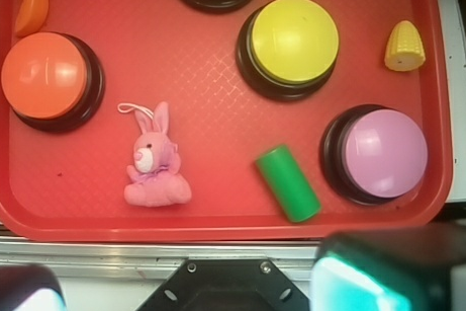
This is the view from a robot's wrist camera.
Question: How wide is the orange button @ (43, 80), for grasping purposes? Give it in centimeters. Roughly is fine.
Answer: 7 centimeters

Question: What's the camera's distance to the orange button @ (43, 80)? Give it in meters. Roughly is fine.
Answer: 0.26 meters

